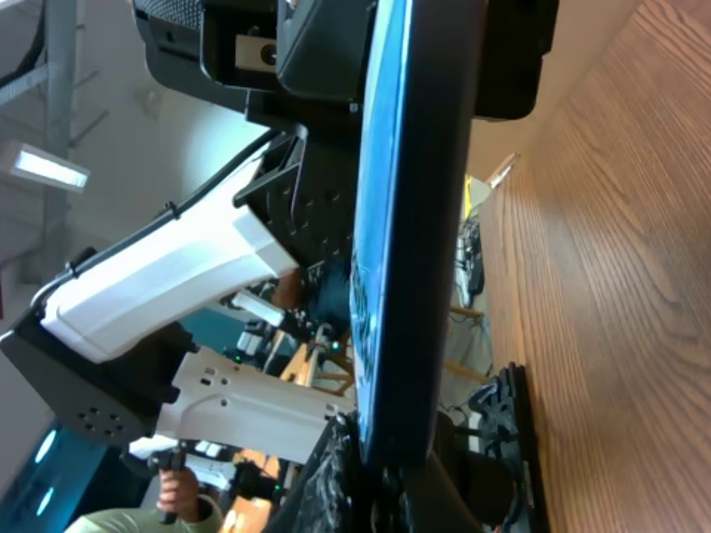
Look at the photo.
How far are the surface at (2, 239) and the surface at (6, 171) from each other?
About 71 cm
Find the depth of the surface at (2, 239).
About 437 cm
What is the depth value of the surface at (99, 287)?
About 32 cm
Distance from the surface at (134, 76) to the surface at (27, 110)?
About 88 cm
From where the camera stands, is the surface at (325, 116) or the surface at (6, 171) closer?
The surface at (325, 116)
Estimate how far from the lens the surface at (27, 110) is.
About 415 cm
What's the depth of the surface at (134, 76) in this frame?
About 433 cm
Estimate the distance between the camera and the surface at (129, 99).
About 443 cm
